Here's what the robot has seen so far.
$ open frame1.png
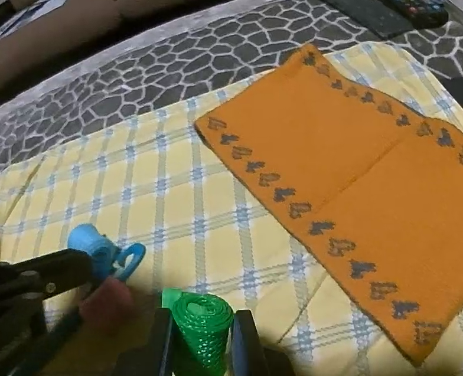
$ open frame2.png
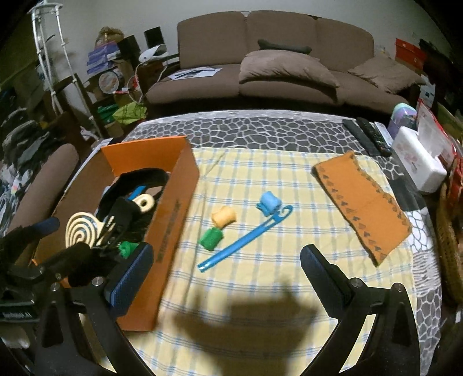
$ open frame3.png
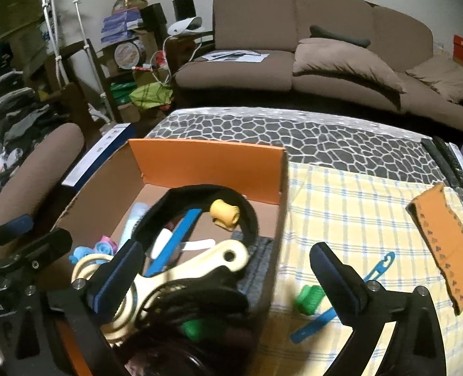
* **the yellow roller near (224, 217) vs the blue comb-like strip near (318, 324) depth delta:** 8.0 centimeters
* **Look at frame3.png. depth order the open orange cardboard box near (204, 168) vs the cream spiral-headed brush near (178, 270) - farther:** the open orange cardboard box
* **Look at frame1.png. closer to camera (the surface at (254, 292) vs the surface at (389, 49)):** the surface at (254, 292)
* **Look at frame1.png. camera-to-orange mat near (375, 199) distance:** 19.4 centimeters
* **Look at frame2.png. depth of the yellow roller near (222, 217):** 26.5 centimeters
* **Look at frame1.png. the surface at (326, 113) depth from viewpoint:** 25.0 centimeters
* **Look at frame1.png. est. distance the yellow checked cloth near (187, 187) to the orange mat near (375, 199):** 13.2 centimeters
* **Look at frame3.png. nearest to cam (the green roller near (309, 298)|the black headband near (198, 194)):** the green roller
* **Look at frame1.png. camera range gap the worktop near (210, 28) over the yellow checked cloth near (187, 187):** 16.4 centimeters
